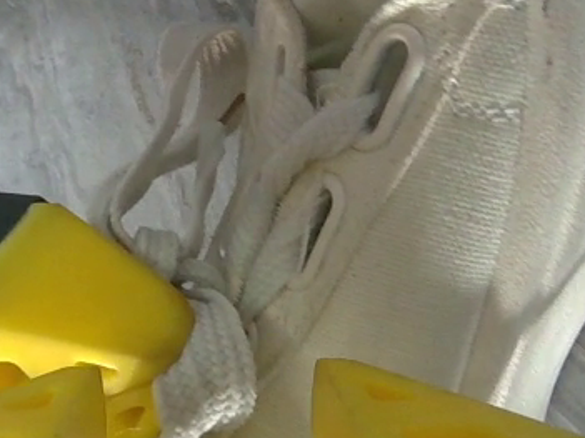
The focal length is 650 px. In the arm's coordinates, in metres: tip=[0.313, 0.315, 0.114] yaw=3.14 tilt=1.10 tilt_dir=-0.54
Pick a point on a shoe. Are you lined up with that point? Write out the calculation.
Shoe: at (500, 80)
Where the gripper would land, going straight down: (432, 342)
Gap right in the picture ≈ 0.015 m
Gap up in the picture ≈ 0.045 m
Picture right, in the arm's axes = (cos(yaw), sin(yaw)) = (cos(3.14), sin(3.14)) = (-1.000, 0.002)
Picture up, in the arm's axes = (-sin(yaw), cos(yaw)) = (-0.002, -1.000)
Move = gap right × picture right + gap up × picture up = 0.015 × (-1.000, 0.002) + 0.045 × (-0.002, -1.000) = (-0.015, -0.045) m
New position = tip + move = (0.313, 0.315) + (-0.015, -0.045) = (0.298, 0.270) m
Length of the move = √((-0.015)² + (-0.045)²) = 0.047 m
Lined up (within 0.02 m)? 0.047 ≥ 0.02, so no
